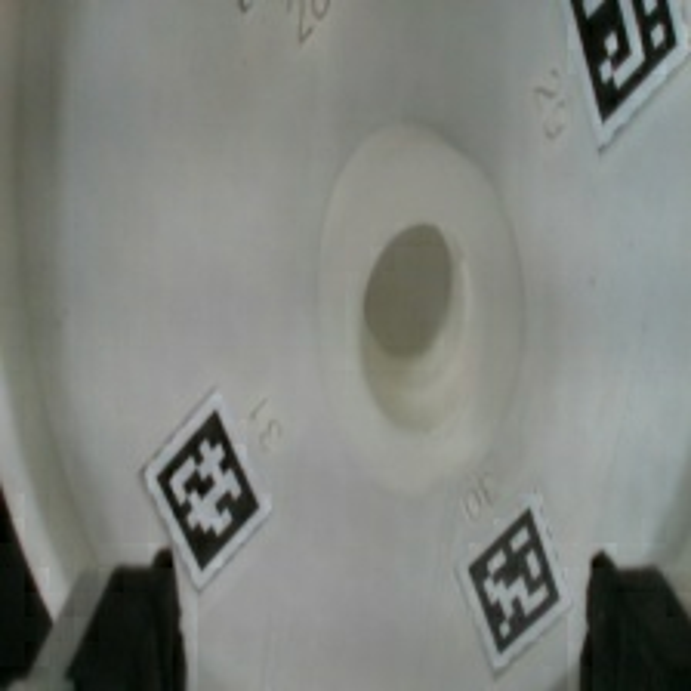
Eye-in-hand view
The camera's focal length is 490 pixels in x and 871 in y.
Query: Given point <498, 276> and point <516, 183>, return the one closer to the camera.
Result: point <498, 276>
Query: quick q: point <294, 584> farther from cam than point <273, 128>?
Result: yes
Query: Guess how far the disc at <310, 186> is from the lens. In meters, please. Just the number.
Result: 0.120
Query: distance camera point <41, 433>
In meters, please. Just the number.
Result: 0.123
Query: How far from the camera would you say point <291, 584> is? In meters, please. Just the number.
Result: 0.138
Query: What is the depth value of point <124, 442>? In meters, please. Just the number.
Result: 0.129
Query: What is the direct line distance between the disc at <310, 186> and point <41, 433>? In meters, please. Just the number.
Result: 0.076
